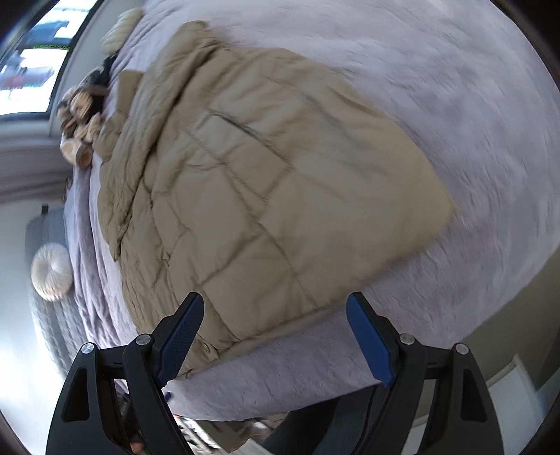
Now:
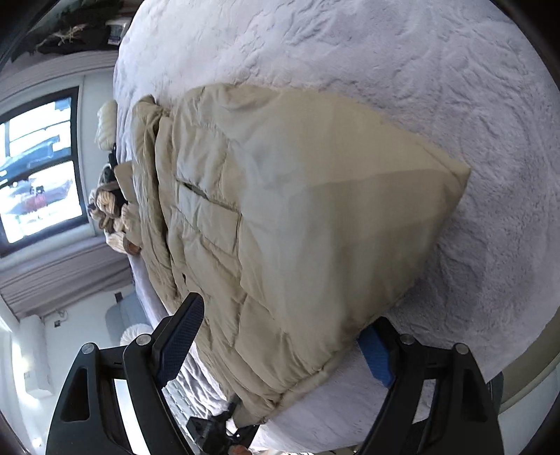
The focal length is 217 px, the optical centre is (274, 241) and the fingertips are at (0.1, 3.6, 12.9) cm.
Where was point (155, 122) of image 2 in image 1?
[211, 49]
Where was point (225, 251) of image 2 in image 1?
[255, 190]
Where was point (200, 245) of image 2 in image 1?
[221, 177]
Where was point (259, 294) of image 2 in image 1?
[284, 237]
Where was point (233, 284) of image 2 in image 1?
[249, 220]
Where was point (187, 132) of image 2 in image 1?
[255, 78]
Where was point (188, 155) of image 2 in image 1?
[244, 96]
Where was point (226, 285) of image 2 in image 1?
[241, 220]
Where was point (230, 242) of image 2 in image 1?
[265, 184]
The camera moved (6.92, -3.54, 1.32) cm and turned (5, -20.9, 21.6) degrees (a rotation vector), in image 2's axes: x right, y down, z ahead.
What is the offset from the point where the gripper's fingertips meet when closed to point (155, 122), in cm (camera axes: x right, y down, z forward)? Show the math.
Same point in image 1: (211, 49)
Lens distortion: too large to triangulate
Estimated depth ≈ 22.3 cm
Right of the camera ≈ -15.7 cm
Down from the camera ≈ -15.8 cm
From the fingertips = (right, down, depth) - fingertips = (-15.7, -15.8, 22.3) - (0.1, 3.6, 12.9) = (-15.8, -19.4, 9.4) cm
Is that point where the fingertips would close? no
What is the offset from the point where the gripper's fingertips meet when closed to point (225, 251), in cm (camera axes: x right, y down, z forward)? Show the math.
Same point in image 1: (255, 190)
Lens distortion: small
With the camera's turn undone = (255, 190) rotated by (-5, 20.9, -21.6) degrees = (319, 204)
Parallax in x = 319 - 225 = 94 px
Pixels from centre = 319 - 274 = 45 px
Depth = (focal length · move right - pixels from centre · move ahead) / parallax = (217 · 6.92 - 45 · 1.32) / 94 = (1501.64 - 59.4) / 94 = 1442.24 / 94 = 15.3 cm
Right of the camera = (x - centre x) · depth / focal length = (225 - 274) · 15.3 / 217 = -3.5 cm
Down from the camera = (y - centre y) · depth / focal length = (251 - 241) · 15.3 / 217 = 0.7 cm
From the fingertips = (right, down, depth) - fingertips = (-3.5, 0.7, 15.3) - (0.1, 3.6, 12.9) = (-3.6, -2.9, 2.4) cm
Is that point where the fingertips would close? no
